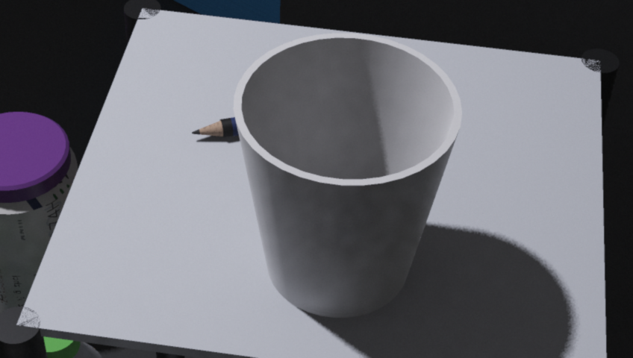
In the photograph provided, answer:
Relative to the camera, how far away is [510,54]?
2.122 ft

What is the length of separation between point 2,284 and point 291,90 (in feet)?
1.341

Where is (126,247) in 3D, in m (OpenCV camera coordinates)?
(-0.081, 0.029, 0.547)

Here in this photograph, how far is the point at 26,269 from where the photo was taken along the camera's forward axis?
0.844 meters

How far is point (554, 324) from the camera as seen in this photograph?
20.63 inches

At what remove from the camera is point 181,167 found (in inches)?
22.91

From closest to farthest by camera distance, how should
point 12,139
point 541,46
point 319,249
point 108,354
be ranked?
point 319,249 → point 12,139 → point 108,354 → point 541,46

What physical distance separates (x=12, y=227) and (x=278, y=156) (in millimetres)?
340

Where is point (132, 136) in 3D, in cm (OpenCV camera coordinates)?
(-8.6, -2.0, 59.5)

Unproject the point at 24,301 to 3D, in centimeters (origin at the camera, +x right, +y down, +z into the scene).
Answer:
(-19.8, 8.3, 86.6)

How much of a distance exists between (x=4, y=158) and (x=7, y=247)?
5.9 cm

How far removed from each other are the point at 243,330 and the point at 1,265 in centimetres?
37.1

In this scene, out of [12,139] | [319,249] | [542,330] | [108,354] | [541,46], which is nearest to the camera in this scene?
[319,249]

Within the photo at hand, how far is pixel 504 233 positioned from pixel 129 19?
0.231 metres

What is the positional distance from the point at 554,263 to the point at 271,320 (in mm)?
125

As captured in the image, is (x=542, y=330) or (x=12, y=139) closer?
(x=542, y=330)

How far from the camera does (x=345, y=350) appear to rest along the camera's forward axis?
0.511 m

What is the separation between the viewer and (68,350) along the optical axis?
2.377 ft

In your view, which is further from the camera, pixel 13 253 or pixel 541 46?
pixel 541 46

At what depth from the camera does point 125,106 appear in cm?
61.0

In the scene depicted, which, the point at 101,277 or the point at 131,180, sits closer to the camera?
the point at 101,277

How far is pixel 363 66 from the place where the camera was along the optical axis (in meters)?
0.516

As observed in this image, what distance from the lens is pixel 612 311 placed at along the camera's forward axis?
1.091 metres
